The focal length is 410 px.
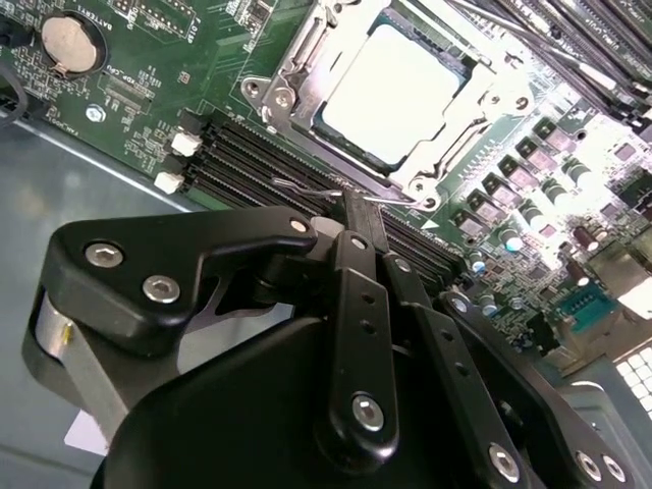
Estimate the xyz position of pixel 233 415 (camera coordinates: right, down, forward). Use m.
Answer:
(-0.013, 0.026, 0.060)

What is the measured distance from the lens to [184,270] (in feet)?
0.26

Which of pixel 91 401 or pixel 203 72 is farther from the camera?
pixel 203 72

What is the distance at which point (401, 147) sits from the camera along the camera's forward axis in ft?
0.55

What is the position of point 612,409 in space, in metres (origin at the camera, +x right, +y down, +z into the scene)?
(0.133, 0.077, 0.184)

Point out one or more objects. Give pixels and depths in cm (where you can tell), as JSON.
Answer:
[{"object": "thin wire lever", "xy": [335, 194]}, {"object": "cpu", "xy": [392, 91], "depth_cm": 15.4}]

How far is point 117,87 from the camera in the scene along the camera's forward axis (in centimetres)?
16.6

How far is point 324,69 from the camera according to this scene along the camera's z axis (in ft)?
0.50

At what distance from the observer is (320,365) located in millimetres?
75

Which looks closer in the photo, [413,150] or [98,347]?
[98,347]

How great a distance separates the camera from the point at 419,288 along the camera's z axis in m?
0.12

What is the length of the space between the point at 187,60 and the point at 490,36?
0.381 ft

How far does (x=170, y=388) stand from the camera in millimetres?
60

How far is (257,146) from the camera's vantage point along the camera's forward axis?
0.572 ft

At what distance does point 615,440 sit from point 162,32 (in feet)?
0.82

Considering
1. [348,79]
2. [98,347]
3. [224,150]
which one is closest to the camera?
[98,347]

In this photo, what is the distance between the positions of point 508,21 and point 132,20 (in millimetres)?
140
